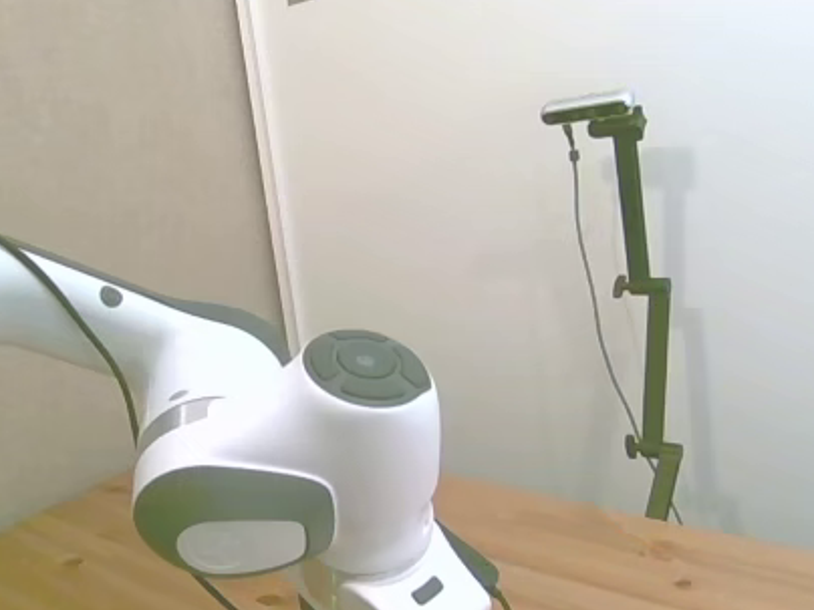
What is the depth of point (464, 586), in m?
0.487
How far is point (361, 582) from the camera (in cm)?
47.8
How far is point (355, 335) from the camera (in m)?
0.443
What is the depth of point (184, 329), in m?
0.498
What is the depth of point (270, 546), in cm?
42.8
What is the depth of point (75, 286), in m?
0.464
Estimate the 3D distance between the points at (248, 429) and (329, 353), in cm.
5.9
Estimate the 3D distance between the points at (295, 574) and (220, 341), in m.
0.209
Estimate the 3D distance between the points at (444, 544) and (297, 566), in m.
0.134
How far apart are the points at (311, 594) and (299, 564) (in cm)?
2.6
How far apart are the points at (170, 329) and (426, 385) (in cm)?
17.2
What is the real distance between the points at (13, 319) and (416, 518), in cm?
26.0
